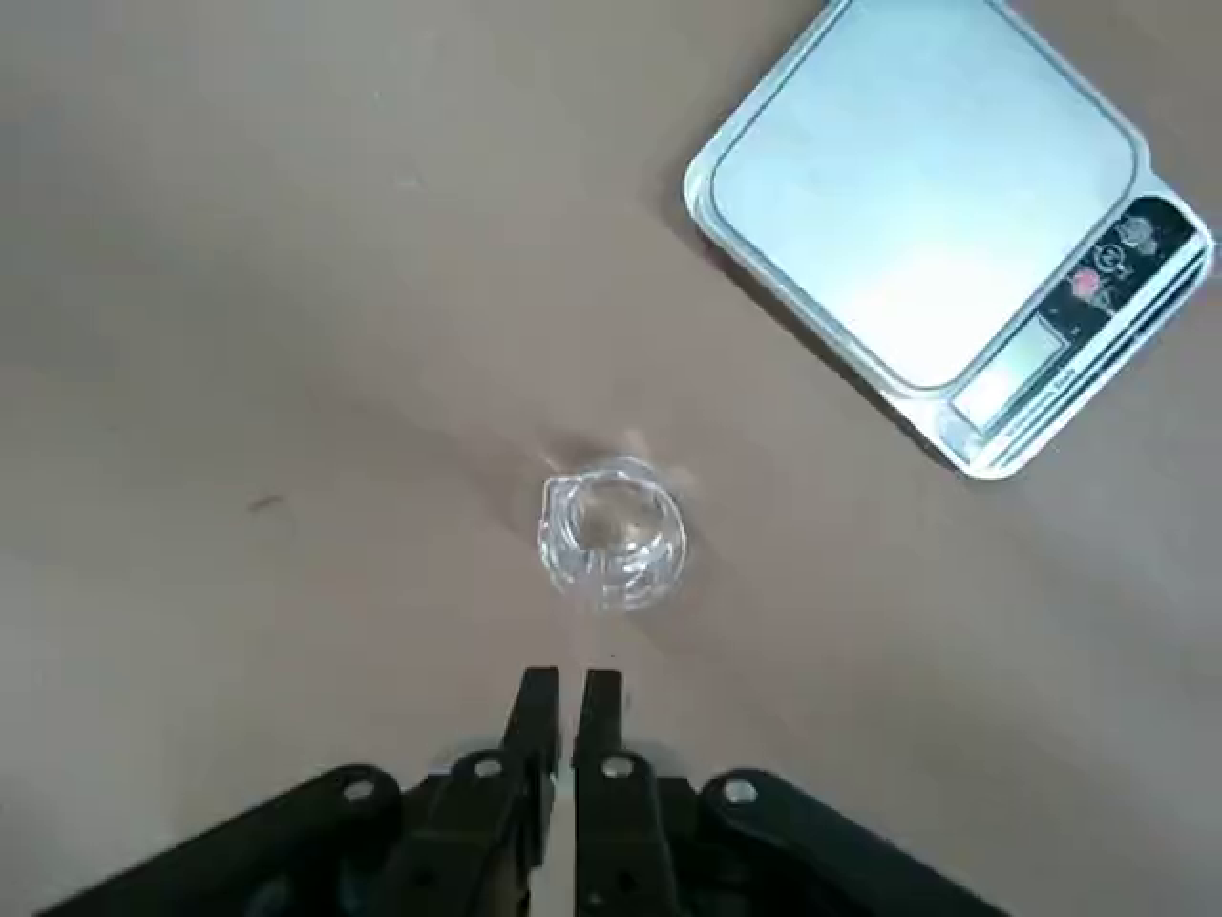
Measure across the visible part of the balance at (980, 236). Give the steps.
True size ≈ 20.2 cm
Endpoints: (787, 54), (1119, 367)
Size in pixels = √((1119 − 787)² + (367 − 54)²) = 456 px
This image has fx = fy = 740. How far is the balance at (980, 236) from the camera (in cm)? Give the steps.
Depth = focal length × true size ÷ size in pixels = 740 × 20.2 ÷ 456 = 32.8 cm
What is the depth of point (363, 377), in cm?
36.2
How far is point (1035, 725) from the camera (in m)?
0.379
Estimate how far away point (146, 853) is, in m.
0.405
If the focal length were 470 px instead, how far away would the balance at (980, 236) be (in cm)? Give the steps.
Depth = focal length × true size ÷ size in pixels = 470 × 20.2 ÷ 456 = 20.8 cm
